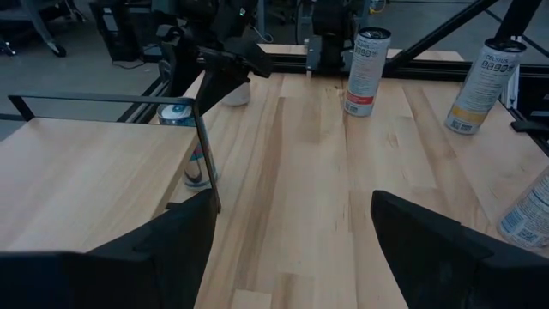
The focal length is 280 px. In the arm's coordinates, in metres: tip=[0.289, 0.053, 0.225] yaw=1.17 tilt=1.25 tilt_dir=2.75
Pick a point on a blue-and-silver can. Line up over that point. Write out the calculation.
Blue-and-silver can: pixel (174, 115)
Going straight down, the gripper lands: below the picture
Offset right in the picture ≈ -0.137 m
Offset up in the picture ≈ 0.221 m
Picture right, in the arm's axes = (cos(yaw), sin(yaw)) = (cos(1.17), sin(1.17)) = (0.390, 0.921)
Picture up, in the arm's axes = (-sin(yaw), cos(yaw)) = (-0.921, 0.390)
Move = offset right · picture right + offset up · picture up = -0.137 · (0.390, 0.921) + 0.221 · (-0.921, 0.390) = (-0.257, -0.040) m
Goal = tip + move = (0.289, 0.053) + (-0.257, -0.040) = (0.032, 0.013) m
Distance to move = √((-0.257)² + (-0.040)²) = 0.260 m
Lined up already (within 0.02 m)? 0.260 ≥ 0.02, so no
